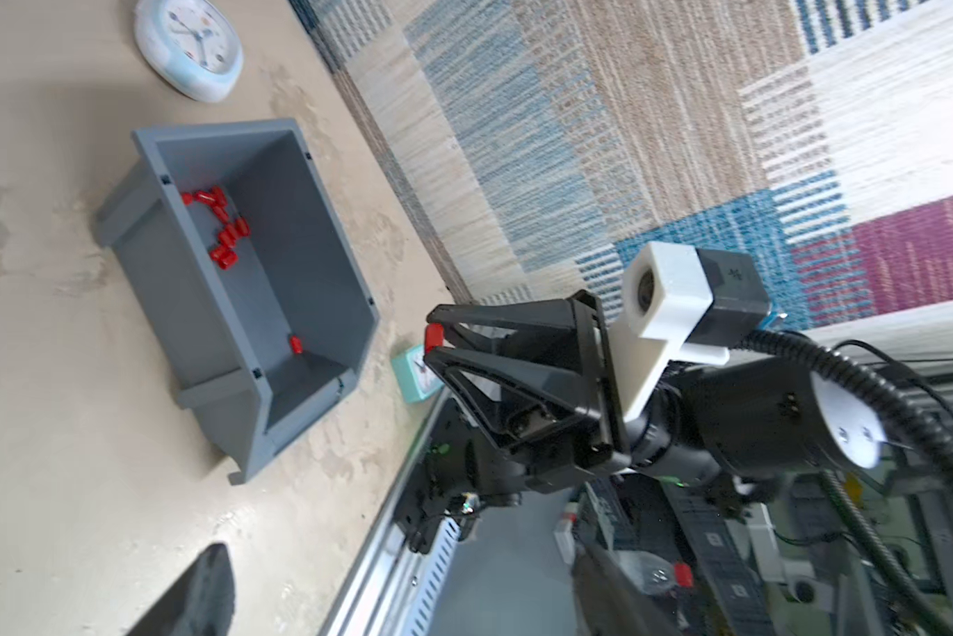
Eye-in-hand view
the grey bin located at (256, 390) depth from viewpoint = 32.5 cm.
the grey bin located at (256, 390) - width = 17.5 cm.
